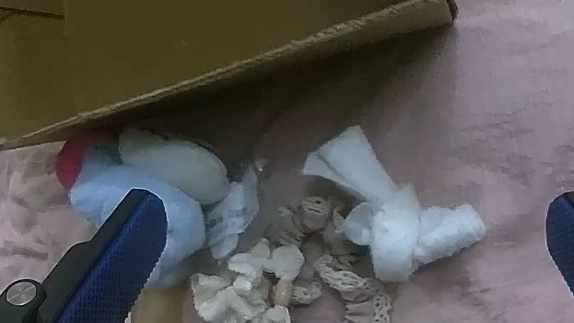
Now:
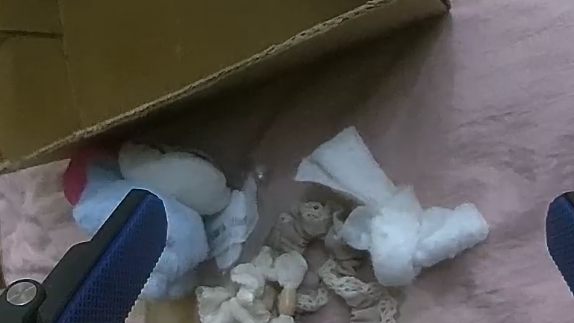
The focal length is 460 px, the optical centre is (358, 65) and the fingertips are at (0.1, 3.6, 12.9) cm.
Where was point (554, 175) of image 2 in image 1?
[549, 182]
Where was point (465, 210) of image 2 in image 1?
[464, 210]
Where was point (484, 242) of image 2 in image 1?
[481, 242]
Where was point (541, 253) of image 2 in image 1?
[536, 254]
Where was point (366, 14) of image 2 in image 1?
[388, 18]
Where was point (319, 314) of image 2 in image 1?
[313, 307]
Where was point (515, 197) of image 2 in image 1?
[511, 201]
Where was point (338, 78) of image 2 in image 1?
[345, 78]
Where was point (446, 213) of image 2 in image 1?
[445, 212]
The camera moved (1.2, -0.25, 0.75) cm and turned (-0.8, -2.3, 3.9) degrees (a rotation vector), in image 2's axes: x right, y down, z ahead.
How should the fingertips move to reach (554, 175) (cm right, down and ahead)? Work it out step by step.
In image 1: (549, 182)
Lens distortion: significant, but it mostly cancels in the depth
With the camera's turn undone = (549, 182) rotated by (0.8, 2.3, -3.9) degrees = (578, 163)
Shift in x = 578 - 554 = 24 px
Pixels from centre = 578 - 358 = 220 px
Depth = (focal length · move right - pixels from centre · move ahead) / shift = (460 · 1.2 - 220 · 0.75) / 24 = (552 - 165) / 24 = 387 / 24 = 16.1 cm
Right of the camera ≈ 7.5 cm
Down from the camera ≈ 4.2 cm
Offset = (right, down, depth) - fingertips = (7.5, 4.2, 16.1) - (0.1, 3.6, 12.9) = (7.4, 0.6, 3.2) cm
Between the fingers? no
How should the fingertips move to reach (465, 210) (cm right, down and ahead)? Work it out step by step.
In image 1: (464, 210)
Lens distortion: small
With the camera's turn undone = (464, 210) rotated by (0.8, 2.3, -3.9) degrees = (493, 196)
Shift in x = 493 - 465 = 28 px
Pixels from centre = 493 - 358 = 135 px
Depth = (focal length · move right - pixels from centre · move ahead) / shift = (460 · 1.2 - 135 · 0.75) / 28 = (552 - 101.25) / 28 = 450.75 / 28 = 16.1 cm
Right of the camera ≈ 3.9 cm
Down from the camera ≈ 5.4 cm
Offset = (right, down, depth) - fingertips = (3.9, 5.4, 16.1) - (0.1, 3.6, 12.9) = (3.8, 1.8, 3.2) cm
Between the fingers? no
